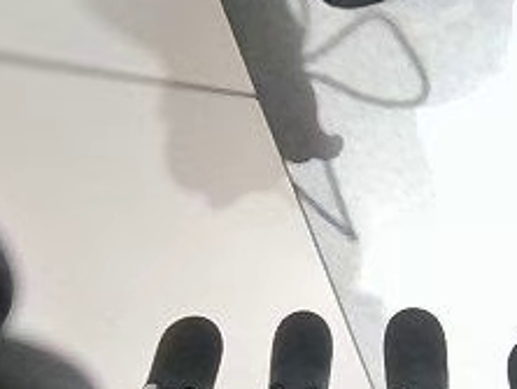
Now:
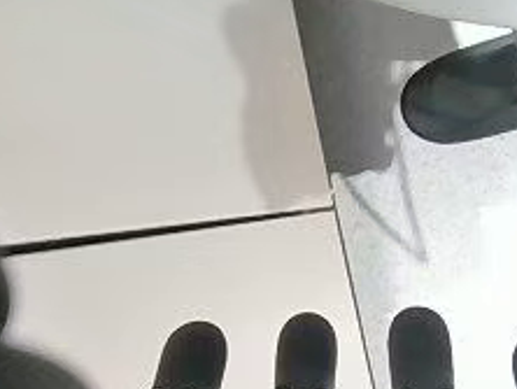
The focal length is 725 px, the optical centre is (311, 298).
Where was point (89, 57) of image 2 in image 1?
out of view
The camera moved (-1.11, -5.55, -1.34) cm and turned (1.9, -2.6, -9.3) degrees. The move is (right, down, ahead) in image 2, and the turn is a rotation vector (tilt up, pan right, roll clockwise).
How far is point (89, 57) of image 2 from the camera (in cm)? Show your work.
Same point in image 1: out of view, so can't triangulate
Depth by eye ≈ 26.4 cm
